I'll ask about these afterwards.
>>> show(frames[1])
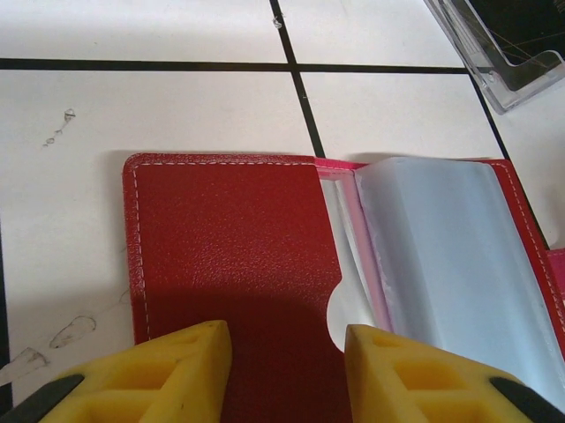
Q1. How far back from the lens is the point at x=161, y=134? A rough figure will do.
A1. Close to 111 millimeters.

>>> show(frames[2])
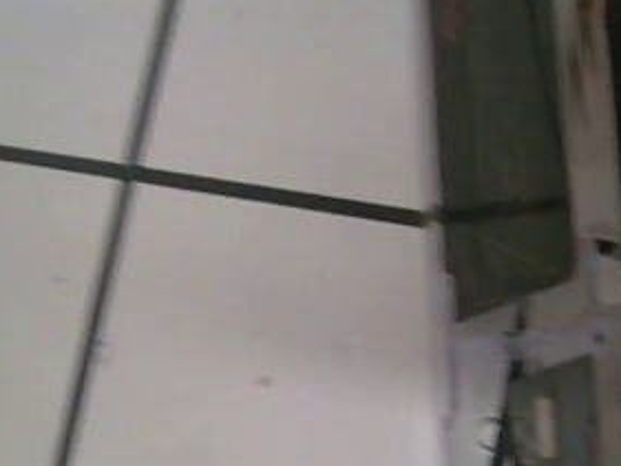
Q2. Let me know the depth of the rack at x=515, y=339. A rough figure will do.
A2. 189 millimeters.

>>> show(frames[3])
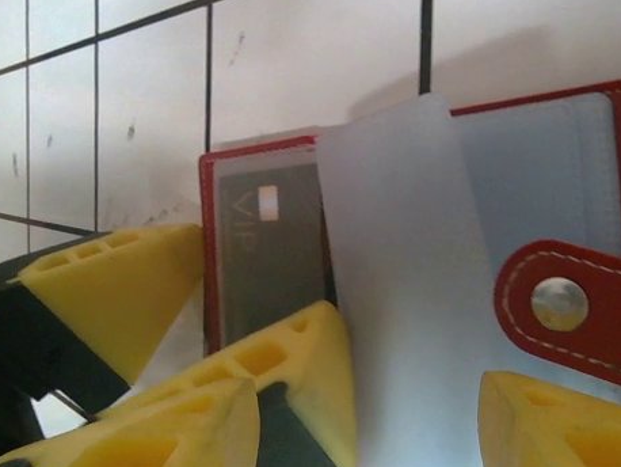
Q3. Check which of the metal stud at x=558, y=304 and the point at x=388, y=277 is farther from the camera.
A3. The more distant is the point at x=388, y=277.

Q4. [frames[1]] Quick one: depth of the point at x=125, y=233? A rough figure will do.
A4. Depth: 94 millimeters.

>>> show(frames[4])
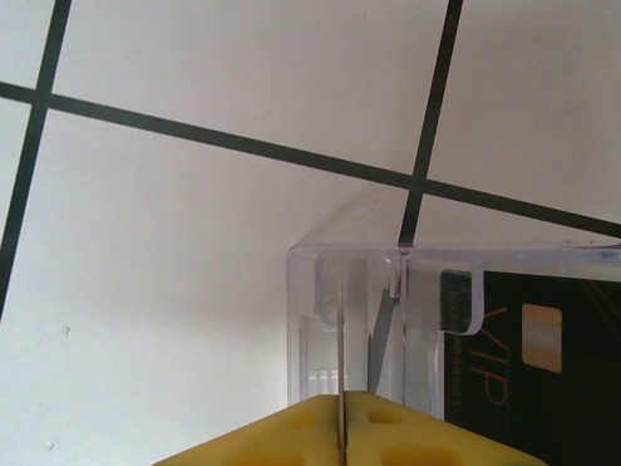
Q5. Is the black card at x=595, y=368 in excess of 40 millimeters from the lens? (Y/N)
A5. Y

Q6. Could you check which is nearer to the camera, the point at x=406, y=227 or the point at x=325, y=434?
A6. The point at x=325, y=434, it seems.

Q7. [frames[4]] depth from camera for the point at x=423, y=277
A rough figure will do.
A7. Roughly 131 millimeters from the viewpoint.

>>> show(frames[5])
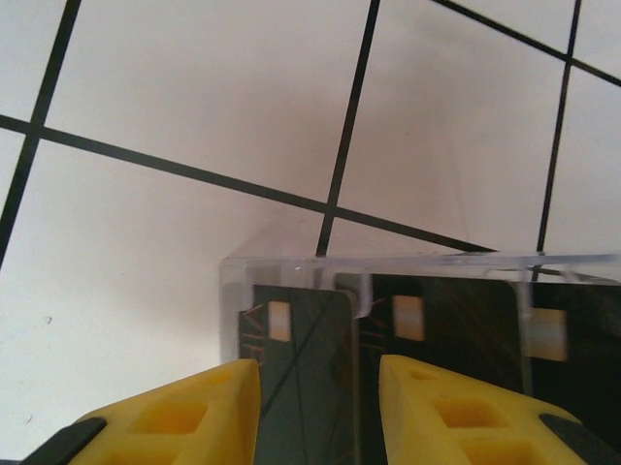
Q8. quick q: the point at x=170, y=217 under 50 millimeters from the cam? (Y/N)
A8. N

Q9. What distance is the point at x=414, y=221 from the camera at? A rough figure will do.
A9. Maybe 154 millimeters.

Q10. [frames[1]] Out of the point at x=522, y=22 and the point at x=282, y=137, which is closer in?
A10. The point at x=282, y=137, it seems.

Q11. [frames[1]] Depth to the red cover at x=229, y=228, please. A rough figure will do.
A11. Roughly 102 millimeters.

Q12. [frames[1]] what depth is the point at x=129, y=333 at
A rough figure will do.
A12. 91 millimeters or so.

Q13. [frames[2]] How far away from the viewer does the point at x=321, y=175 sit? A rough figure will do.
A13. 210 millimeters, roughly.

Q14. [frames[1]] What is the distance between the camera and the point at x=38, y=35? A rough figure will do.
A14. I'd say 107 millimeters.

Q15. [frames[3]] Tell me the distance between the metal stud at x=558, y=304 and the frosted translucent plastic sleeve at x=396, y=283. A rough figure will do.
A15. Approximately 40 millimeters.

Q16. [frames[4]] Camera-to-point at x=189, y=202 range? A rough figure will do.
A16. About 130 millimeters.

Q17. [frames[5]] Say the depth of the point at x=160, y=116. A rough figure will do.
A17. Its depth is about 129 millimeters.

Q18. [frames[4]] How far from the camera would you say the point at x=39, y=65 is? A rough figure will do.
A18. That's 128 millimeters.

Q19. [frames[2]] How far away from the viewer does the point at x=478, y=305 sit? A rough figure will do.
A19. Around 182 millimeters.

